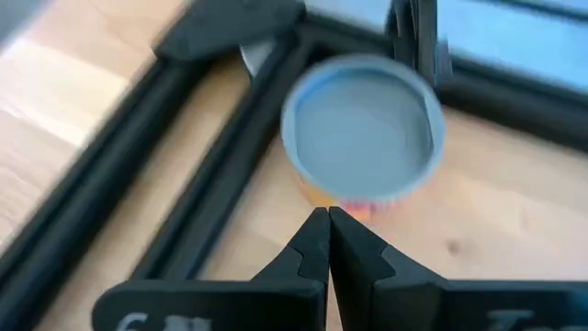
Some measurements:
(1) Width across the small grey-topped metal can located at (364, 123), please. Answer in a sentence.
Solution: The physical width of the small grey-topped metal can located at (364, 123) comes out to 6.6 cm.
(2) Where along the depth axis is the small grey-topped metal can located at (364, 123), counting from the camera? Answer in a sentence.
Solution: The z-distance from the camera to the small grey-topped metal can located at (364, 123) is 12.8 cm.
